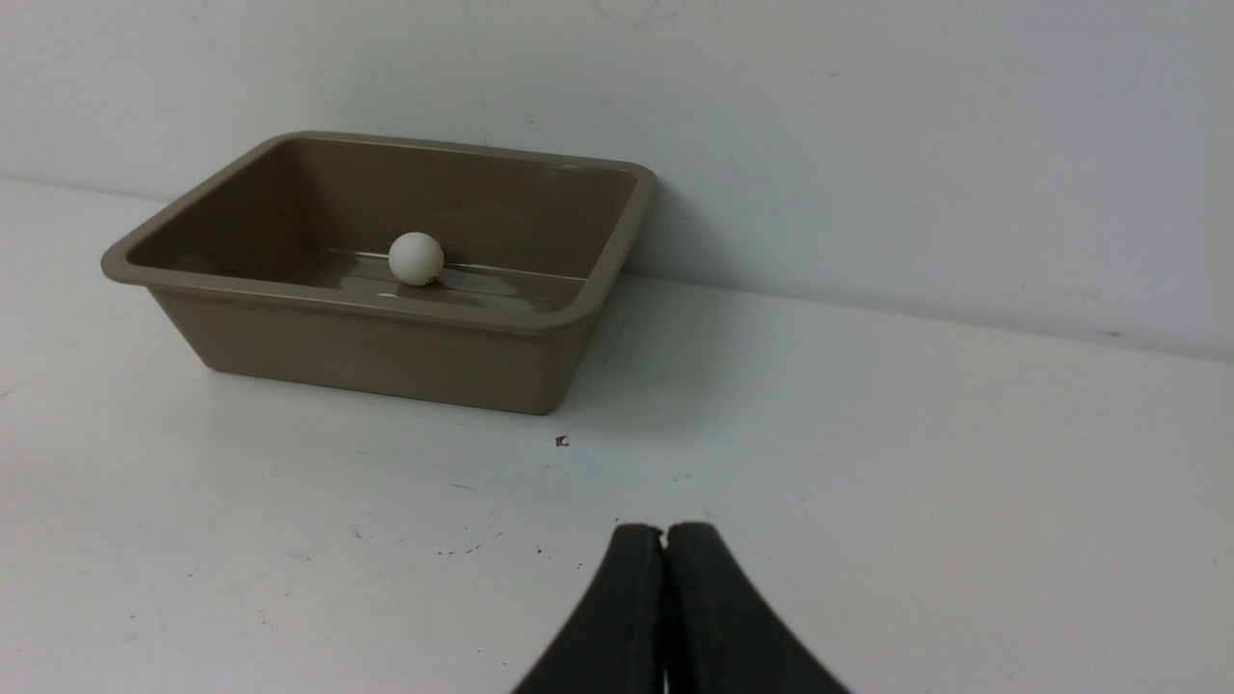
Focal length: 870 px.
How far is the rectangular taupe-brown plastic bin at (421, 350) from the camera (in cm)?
55.1
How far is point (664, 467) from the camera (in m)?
0.511
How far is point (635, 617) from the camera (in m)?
0.089
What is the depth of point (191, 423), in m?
0.540
